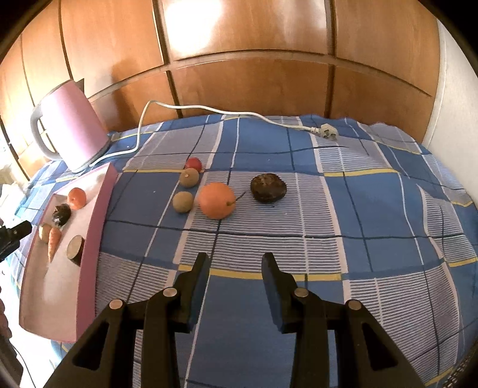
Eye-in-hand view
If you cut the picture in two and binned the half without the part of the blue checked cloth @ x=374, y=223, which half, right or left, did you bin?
left
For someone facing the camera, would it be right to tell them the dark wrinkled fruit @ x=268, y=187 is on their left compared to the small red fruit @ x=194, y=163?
yes
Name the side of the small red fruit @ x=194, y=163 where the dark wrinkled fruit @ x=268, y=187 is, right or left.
right
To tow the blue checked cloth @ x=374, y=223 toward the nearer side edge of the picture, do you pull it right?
yes
